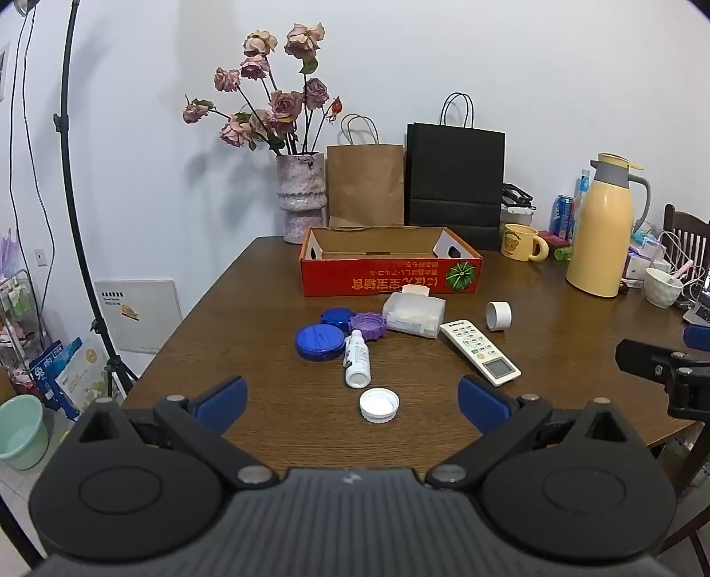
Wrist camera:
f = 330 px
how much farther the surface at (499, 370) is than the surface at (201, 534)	33.4 centimetres
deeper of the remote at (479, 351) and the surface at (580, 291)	the surface at (580, 291)
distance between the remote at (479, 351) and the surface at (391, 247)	43.1 centimetres
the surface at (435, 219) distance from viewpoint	82.7 centimetres
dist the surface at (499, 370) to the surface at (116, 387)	121.7 centimetres
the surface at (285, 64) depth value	74.5 centimetres
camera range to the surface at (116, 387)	95.0 centimetres
